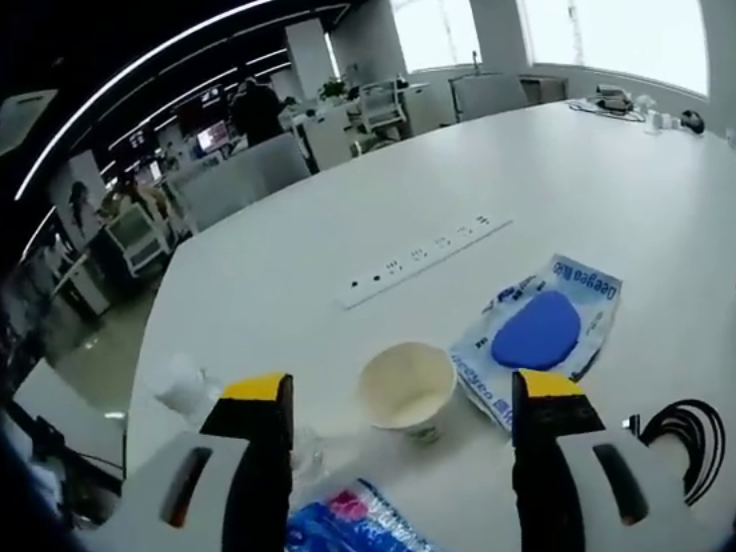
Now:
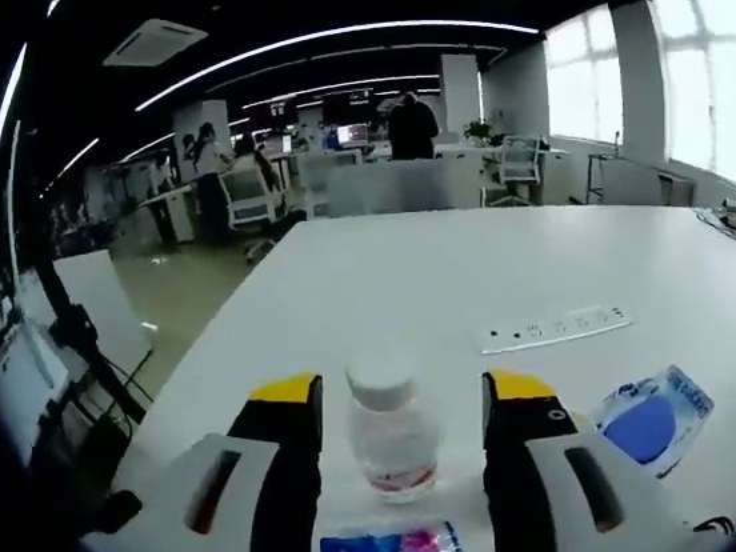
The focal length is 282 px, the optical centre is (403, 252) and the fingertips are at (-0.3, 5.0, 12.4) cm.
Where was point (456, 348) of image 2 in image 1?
[328, 313]
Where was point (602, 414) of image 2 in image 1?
[482, 328]
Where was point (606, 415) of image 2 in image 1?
[487, 328]
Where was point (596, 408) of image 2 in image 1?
[475, 324]
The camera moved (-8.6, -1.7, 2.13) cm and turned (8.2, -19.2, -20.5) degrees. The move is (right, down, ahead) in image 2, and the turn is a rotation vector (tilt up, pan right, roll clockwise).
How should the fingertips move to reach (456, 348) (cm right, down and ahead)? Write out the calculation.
Match in image 1: (328, 313)
Lens distortion: too large to triangulate
Estimated depth ≈ 35.2 cm
Right of the camera ≈ 7.1 cm
Down from the camera ≈ 12.7 cm
From the fingertips = (right, down, depth) − fingertips = (7.1, 12.7, 35.2) − (-0.3, 5.0, 12.4) = (7.4, 7.7, 22.8) cm
Between the fingers? no
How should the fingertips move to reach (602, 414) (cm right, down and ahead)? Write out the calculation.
Match in image 1: (482, 328)
Lens distortion: too large to triangulate
Estimated depth ≈ 20.7 cm
Right of the camera ≈ 21.2 cm
Down from the camera ≈ 17.3 cm
From the fingertips = (right, down, depth) − fingertips = (21.2, 17.3, 20.7) − (-0.3, 5.0, 12.4) = (21.5, 12.3, 8.3) cm
Between the fingers? no
